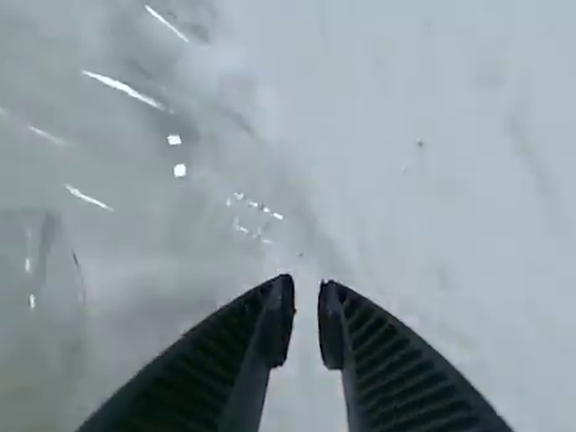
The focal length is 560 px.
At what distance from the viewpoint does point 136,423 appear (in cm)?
8.6

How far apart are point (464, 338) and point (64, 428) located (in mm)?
114

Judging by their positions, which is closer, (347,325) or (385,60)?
(347,325)

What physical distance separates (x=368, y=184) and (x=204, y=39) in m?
0.072

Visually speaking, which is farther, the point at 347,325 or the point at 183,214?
the point at 183,214

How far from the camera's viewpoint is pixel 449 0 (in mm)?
209

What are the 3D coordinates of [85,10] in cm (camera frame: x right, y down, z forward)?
(-6.6, -6.7, 18.9)

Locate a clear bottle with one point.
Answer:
(6, 279)

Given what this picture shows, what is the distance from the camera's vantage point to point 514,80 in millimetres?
200

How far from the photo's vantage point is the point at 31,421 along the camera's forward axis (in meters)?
0.149

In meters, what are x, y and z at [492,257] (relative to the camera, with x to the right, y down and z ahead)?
(0.065, 0.013, 0.176)

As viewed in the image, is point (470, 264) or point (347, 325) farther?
point (470, 264)

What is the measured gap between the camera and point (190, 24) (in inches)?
7.60

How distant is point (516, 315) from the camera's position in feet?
0.559

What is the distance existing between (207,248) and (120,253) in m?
0.024

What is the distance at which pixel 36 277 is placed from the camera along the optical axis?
16.1cm

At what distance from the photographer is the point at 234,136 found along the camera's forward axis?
179 millimetres

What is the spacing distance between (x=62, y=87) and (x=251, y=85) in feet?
0.191
